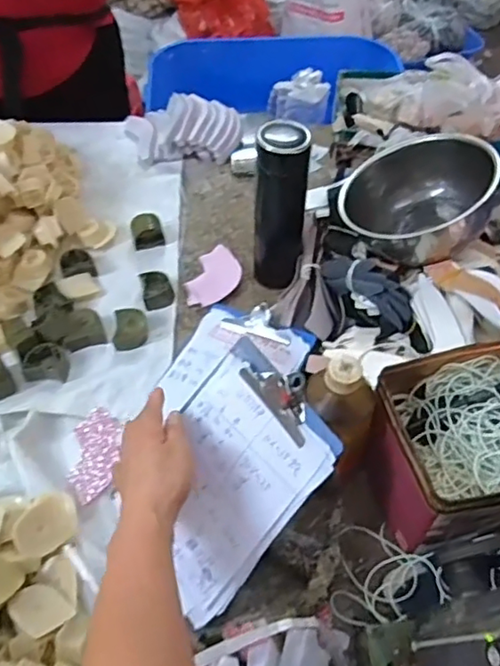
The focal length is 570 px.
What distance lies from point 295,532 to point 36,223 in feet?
1.76

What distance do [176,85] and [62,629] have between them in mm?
1228

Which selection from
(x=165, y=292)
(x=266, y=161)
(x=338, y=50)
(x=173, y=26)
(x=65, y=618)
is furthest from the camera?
(x=173, y=26)

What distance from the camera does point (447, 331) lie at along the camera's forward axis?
614mm

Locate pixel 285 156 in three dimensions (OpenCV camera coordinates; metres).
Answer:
(0.040, -0.198, 0.628)

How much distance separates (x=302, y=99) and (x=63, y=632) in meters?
1.19

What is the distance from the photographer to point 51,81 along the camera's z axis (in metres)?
0.98

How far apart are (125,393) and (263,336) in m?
0.18

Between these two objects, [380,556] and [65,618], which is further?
[380,556]

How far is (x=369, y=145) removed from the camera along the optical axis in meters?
0.79

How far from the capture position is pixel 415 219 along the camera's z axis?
2.460ft

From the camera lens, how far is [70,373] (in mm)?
696

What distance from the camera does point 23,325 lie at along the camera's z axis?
0.71 metres

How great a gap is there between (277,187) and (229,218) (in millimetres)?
216

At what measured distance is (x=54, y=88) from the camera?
1.00 meters

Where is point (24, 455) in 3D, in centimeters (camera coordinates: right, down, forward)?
(-23.2, 12.6, 60.5)

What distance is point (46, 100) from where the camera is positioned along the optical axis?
1.00 meters

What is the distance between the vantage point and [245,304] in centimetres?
78.0

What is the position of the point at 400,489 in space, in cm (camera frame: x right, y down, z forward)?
(13.9, 14.4, 52.6)

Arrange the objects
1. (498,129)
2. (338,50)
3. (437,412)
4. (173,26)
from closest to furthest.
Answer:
(437,412), (498,129), (338,50), (173,26)

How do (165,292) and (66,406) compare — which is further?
(165,292)

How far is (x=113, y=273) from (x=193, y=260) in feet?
0.36

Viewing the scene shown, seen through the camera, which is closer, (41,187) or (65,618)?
(65,618)
